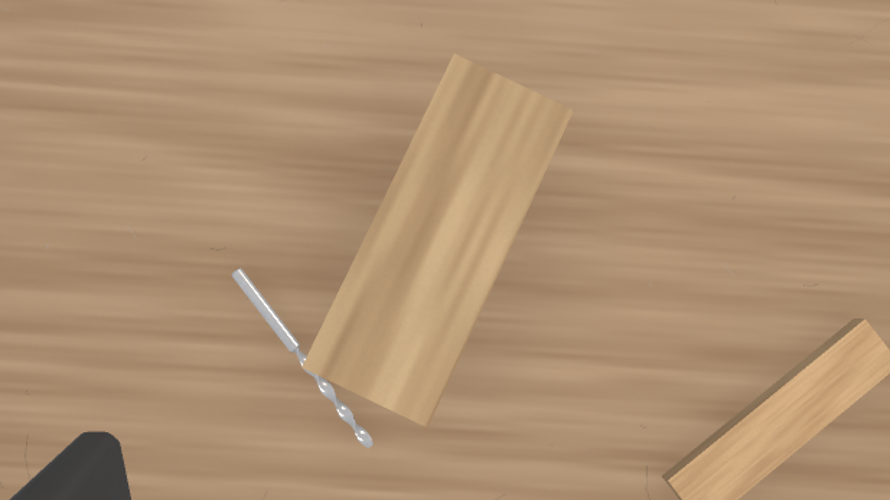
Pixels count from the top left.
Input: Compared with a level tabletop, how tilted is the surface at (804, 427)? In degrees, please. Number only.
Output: 0
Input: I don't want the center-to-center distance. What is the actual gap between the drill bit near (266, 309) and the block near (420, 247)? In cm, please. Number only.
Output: 0.6
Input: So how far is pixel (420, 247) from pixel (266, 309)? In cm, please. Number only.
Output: 7.4
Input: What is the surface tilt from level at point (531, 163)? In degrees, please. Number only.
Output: 0
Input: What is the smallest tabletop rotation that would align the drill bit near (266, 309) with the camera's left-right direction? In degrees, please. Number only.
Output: 51
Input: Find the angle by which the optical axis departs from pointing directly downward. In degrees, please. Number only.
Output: 4
